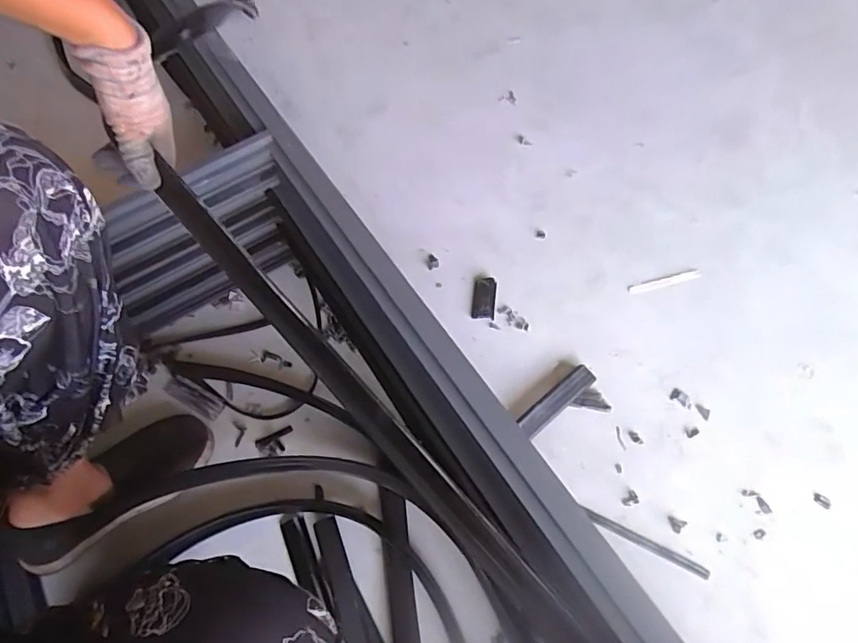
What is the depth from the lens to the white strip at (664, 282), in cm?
78.8
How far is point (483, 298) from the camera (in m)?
0.771
